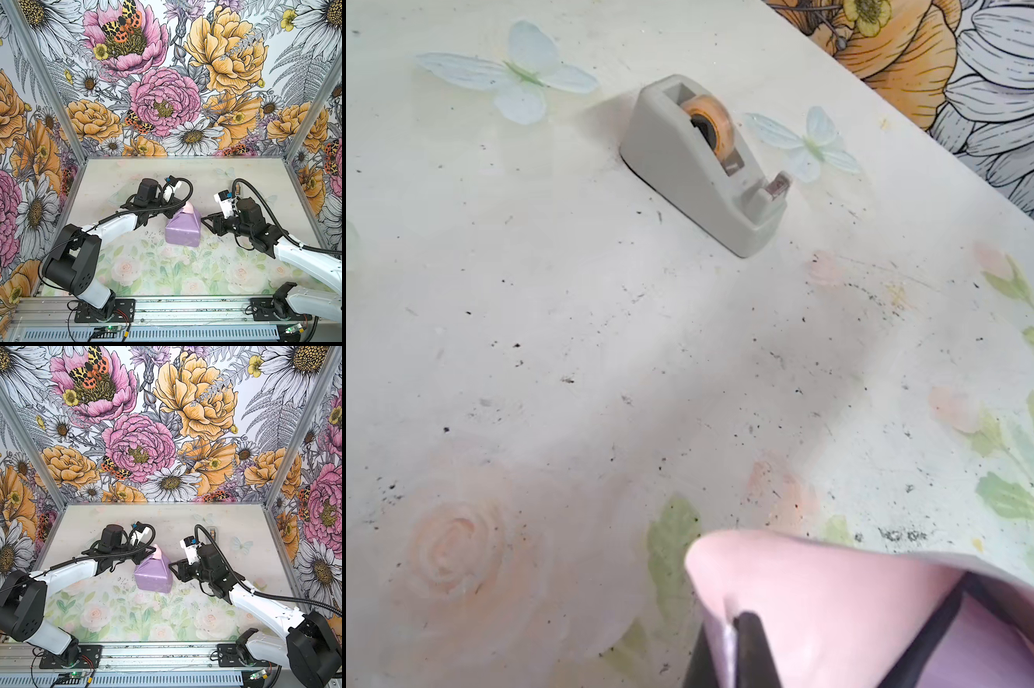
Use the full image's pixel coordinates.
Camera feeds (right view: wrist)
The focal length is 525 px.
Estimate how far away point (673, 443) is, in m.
0.27
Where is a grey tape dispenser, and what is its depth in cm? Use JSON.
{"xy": [703, 160], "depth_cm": 33.9}
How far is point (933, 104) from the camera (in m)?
0.62
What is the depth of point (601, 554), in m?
0.23
